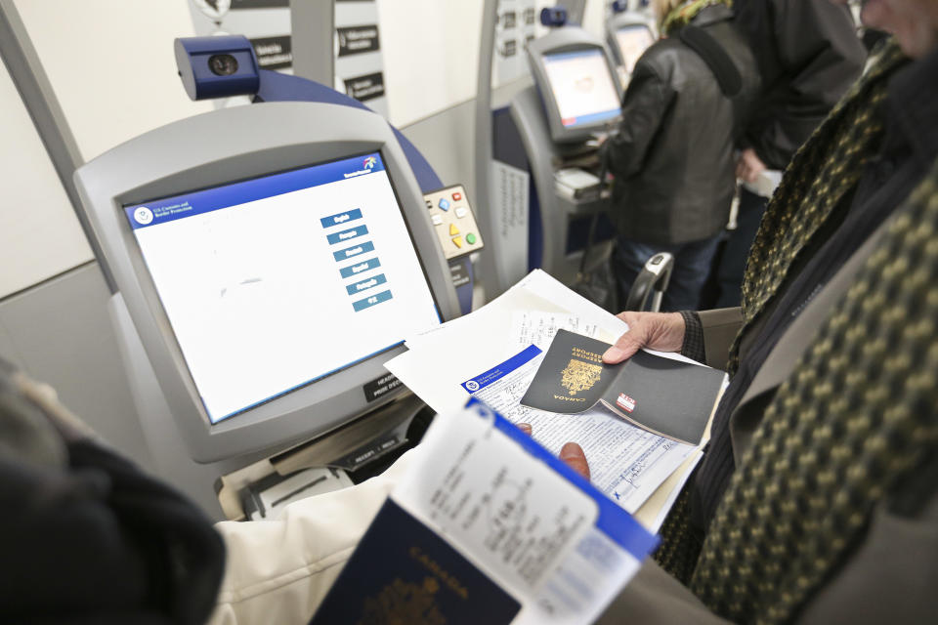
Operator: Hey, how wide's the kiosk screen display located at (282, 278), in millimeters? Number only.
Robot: 279
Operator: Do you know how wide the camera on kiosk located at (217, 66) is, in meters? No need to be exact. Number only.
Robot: 0.10
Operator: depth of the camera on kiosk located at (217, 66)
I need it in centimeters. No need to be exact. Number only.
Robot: 66
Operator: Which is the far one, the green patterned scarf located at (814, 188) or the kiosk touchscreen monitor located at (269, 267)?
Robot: kiosk touchscreen monitor
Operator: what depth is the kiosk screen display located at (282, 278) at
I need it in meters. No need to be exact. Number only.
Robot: 0.63
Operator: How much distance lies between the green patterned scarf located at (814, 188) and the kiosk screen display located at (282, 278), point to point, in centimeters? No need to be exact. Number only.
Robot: 53
